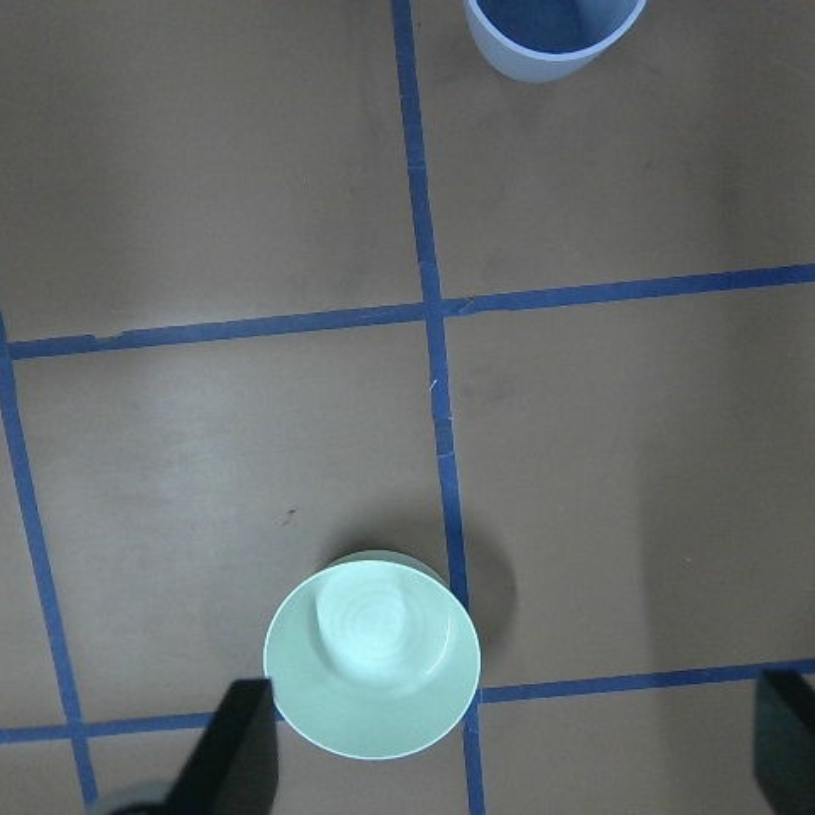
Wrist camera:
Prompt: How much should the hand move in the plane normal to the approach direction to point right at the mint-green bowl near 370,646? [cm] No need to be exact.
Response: 6 centimetres to the left; 12 centimetres down

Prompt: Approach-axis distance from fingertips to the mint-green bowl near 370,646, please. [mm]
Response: 302 millimetres

